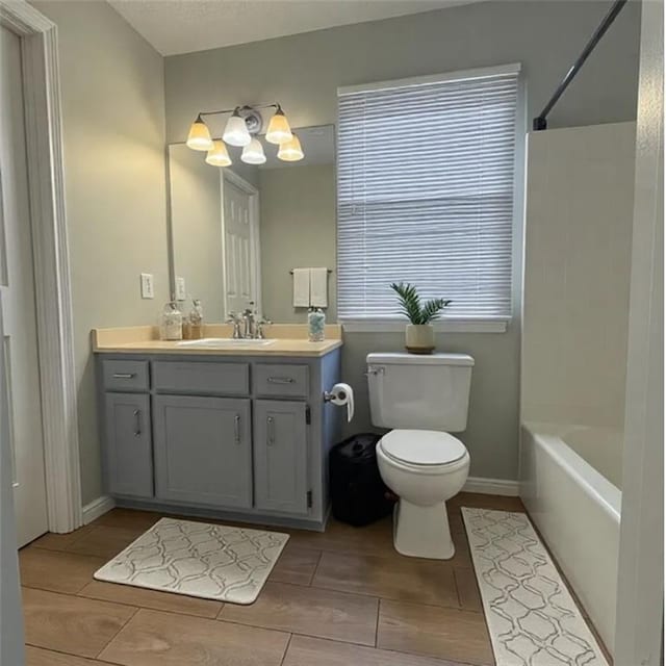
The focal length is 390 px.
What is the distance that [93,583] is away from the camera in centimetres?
143

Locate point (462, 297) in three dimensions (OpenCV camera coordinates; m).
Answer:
(0.69, -0.19, 2.09)

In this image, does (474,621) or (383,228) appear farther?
(383,228)

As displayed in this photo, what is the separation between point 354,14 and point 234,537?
2600mm

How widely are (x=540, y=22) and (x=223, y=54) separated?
1674 mm

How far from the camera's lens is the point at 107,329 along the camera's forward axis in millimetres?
1959

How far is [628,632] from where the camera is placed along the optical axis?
0.58 metres

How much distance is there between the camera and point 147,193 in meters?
2.23

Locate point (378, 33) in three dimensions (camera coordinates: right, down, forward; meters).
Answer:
(0.24, -1.58, 2.07)

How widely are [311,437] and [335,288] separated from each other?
878 mm

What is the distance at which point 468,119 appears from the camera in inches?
79.4

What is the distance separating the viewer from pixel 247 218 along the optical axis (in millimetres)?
2271

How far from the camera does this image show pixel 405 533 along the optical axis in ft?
5.30

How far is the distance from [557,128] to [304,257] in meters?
1.41

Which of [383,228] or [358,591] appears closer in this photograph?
[358,591]

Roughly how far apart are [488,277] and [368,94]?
1.16 meters

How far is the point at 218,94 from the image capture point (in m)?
2.27

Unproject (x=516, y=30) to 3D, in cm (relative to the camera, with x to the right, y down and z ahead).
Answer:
(90, -149, 193)

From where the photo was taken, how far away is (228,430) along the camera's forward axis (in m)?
1.77

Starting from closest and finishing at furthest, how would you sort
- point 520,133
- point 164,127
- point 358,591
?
point 358,591
point 520,133
point 164,127

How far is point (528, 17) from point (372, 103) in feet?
2.72

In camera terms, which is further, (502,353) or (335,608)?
(502,353)

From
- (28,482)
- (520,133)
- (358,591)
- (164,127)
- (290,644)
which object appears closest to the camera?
(290,644)
